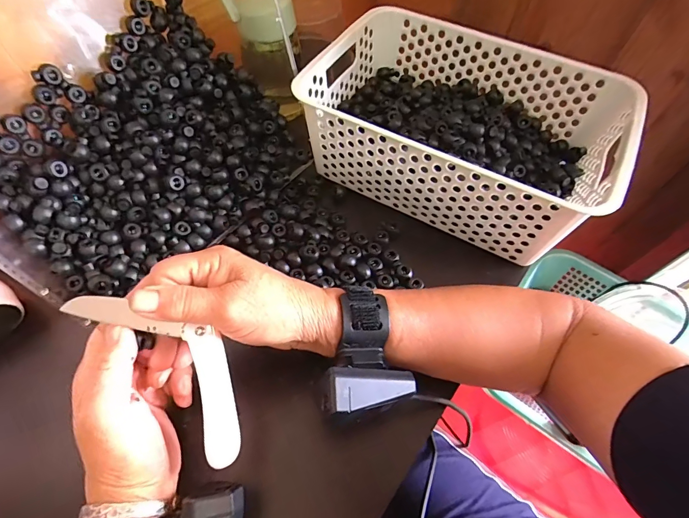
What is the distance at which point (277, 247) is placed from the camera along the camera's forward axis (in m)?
0.381

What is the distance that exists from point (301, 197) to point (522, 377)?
0.291 metres

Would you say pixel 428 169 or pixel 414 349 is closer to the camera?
pixel 414 349

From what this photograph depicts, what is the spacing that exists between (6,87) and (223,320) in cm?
33.3

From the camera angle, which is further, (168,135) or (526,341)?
(168,135)

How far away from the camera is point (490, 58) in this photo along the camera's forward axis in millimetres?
439

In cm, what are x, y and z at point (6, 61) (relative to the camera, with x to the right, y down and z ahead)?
(-31.1, -18.1, 34.6)

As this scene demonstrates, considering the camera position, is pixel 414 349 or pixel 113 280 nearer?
pixel 414 349

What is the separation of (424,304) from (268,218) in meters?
0.194

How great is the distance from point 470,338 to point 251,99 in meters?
0.334

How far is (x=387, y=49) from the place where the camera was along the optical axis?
48.2 cm

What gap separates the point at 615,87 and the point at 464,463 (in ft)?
1.454

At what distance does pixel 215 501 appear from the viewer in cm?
22.2

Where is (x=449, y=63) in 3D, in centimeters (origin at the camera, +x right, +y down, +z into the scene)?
(13.0, -24.0, 46.5)

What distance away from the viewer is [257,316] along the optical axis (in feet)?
0.778

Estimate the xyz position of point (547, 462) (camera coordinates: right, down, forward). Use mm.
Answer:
(304, 305, 548)

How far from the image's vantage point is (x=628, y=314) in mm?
631

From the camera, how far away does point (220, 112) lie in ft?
1.307

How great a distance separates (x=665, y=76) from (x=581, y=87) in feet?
0.561

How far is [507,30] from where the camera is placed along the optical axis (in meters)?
0.498

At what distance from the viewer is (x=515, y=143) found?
1.362 feet

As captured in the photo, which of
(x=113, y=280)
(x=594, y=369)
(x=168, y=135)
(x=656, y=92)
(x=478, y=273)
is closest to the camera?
(x=594, y=369)

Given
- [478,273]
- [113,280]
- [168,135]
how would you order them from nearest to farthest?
1. [113,280]
2. [168,135]
3. [478,273]
